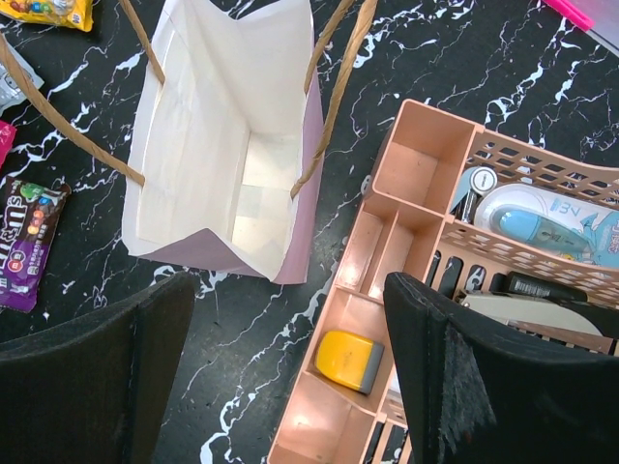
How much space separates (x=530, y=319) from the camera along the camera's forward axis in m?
0.335

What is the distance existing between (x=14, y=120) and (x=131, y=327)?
0.432 m

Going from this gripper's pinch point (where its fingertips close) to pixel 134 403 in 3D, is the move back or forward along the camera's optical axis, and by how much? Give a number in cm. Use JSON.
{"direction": "back", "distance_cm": 5.3}

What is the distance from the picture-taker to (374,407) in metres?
0.285

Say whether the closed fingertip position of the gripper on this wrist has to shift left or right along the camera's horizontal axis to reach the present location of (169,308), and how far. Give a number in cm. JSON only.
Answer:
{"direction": "left", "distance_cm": 3.7}

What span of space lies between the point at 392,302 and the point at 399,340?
0.051ft

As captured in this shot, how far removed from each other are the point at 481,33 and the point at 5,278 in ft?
1.798

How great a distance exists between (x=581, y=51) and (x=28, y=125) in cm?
60.1

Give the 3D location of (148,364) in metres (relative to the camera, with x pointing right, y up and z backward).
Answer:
(-0.045, -0.036, -0.105)

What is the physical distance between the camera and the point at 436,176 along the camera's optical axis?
37.3 cm

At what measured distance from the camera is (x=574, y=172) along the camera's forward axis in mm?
330

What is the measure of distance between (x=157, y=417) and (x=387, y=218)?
0.949ft

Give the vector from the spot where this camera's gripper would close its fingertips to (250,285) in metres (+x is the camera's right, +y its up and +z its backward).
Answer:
(-0.051, -0.033, -0.229)

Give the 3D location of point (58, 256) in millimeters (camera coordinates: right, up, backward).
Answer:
(-255, -21, -381)

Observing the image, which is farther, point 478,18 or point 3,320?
point 478,18

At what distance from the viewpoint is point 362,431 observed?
0.298 metres

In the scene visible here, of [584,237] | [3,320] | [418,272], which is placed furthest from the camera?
[3,320]

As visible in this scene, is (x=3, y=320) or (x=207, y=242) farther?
(x=3, y=320)

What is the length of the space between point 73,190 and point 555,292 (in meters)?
0.489

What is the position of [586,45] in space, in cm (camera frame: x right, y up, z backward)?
(30.2, 20.7, -41.2)

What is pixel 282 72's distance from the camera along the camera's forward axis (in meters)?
0.251

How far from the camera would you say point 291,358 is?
37.0 centimetres

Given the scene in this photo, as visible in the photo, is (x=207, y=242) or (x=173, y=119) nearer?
(x=207, y=242)

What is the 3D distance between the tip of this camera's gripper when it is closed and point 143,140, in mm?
107

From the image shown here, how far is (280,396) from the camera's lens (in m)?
0.365

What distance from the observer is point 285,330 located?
0.373 meters

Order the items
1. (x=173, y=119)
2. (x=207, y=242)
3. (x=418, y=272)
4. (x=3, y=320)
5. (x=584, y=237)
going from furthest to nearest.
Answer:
(x=3, y=320) → (x=584, y=237) → (x=418, y=272) → (x=173, y=119) → (x=207, y=242)
